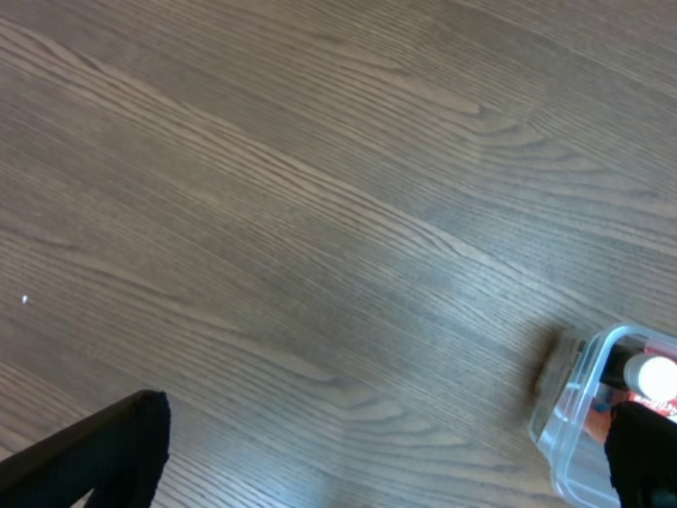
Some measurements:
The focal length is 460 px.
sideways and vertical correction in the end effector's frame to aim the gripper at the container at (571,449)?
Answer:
5.1 inches to the right, then 7.4 inches down
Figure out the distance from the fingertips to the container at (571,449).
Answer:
10.8 inches
